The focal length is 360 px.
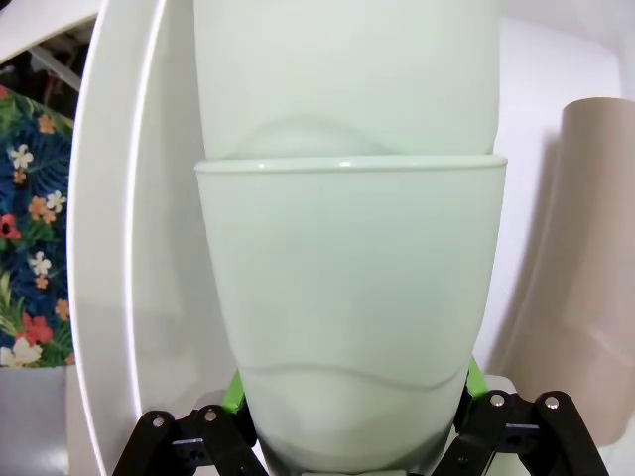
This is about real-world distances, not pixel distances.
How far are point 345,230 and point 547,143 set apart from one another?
38.1 cm

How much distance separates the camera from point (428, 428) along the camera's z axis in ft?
0.280

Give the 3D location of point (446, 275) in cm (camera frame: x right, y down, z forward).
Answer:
(2.4, 0.6, 6.7)

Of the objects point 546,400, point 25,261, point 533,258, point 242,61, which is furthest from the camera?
point 25,261

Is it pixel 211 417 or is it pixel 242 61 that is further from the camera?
pixel 211 417

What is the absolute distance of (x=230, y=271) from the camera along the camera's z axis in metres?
0.073

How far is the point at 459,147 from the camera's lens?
6.0 centimetres

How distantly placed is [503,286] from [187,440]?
1.011 ft

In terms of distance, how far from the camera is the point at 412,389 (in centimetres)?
7.6

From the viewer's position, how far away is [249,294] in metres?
0.072

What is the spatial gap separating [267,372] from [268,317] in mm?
16

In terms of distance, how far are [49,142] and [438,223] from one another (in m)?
0.473

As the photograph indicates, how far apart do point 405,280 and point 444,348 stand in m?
0.023

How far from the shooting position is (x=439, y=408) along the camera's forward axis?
8.4 cm

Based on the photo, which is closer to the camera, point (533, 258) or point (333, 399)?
point (333, 399)

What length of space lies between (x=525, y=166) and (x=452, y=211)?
13.38 inches

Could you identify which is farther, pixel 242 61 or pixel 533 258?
pixel 533 258

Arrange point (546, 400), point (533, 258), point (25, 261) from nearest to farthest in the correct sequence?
point (546, 400)
point (533, 258)
point (25, 261)

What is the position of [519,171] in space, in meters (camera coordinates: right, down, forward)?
(0.207, -0.077, 0.331)

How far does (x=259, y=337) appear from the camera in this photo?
7.5 centimetres

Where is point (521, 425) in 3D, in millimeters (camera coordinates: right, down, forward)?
(57, 52, 83)

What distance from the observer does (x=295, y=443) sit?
0.279 ft

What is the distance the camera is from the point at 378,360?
0.234 ft
